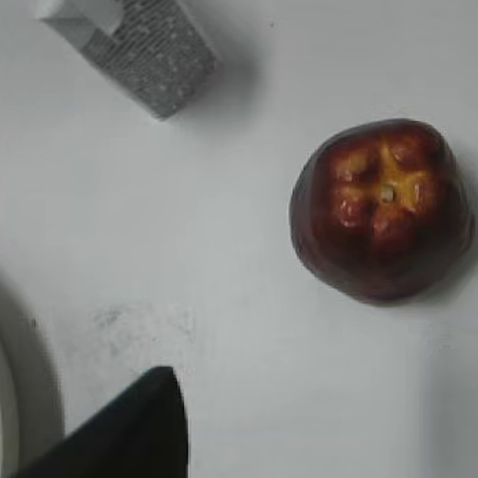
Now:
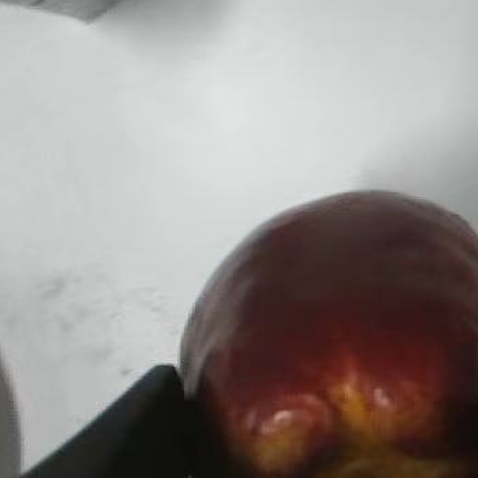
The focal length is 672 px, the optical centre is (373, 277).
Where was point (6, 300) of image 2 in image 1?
[69, 331]
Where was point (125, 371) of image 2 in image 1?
hidden
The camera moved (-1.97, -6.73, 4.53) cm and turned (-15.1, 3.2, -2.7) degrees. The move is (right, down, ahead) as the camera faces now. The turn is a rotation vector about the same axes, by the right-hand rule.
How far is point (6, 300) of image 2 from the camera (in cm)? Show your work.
In image 1: (69, 331)
Lens distortion: small
With the camera's turn undone = (69, 331) rotated by (15.1, -3.2, 2.7) degrees = (19, 135)
Disparity in y = 135 − 300 = -165 px
Pixels from centre = 135 − 277 = -142 px
Depth = (focal length × move down − pixels from centre × move ahead) / disparity = (672 × (-6.73) − (-142) × 4.53) / (-165) = (-4522.56 − (-643.26)) / (-165) = -3879.3 / (-165) = 23.5 cm
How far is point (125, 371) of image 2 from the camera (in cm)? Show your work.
In image 1: hidden, so can't triangulate
Depth ≈ 24.2 cm
